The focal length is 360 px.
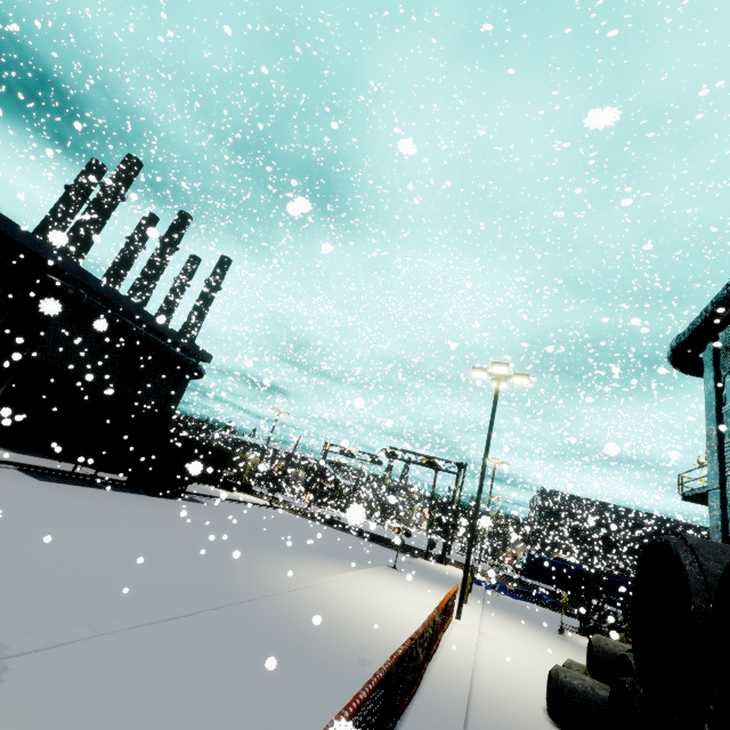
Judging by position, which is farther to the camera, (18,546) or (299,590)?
(299,590)

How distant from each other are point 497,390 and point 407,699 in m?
12.3

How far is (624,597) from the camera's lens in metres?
27.0

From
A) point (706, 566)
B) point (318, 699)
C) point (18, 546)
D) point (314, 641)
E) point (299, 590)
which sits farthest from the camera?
point (299, 590)

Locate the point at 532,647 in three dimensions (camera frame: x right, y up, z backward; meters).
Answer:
(6.08, -10.27, -13.27)

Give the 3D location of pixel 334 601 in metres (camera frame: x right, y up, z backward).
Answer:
(-0.88, -6.92, -10.67)

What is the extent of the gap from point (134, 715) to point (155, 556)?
772cm

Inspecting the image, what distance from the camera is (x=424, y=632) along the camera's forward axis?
6.75m

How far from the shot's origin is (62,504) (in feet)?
43.0

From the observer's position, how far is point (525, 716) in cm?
742

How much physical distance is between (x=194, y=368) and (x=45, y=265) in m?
11.3

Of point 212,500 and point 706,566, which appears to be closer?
point 706,566

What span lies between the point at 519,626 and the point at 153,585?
15531 millimetres

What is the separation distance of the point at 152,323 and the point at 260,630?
2449 centimetres

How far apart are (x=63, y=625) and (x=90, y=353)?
22723 mm

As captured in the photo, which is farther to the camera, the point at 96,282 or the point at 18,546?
the point at 96,282

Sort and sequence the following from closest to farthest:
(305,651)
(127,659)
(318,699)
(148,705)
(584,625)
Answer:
1. (148,705)
2. (127,659)
3. (318,699)
4. (305,651)
5. (584,625)

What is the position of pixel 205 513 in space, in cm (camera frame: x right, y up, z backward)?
(-913, -854, -2094)

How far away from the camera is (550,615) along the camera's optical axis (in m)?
22.6

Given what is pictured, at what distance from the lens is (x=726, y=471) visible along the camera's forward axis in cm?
1491

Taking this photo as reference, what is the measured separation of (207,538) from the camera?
14836 mm

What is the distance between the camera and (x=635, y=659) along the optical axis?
4.59m

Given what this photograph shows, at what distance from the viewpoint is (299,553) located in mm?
17781
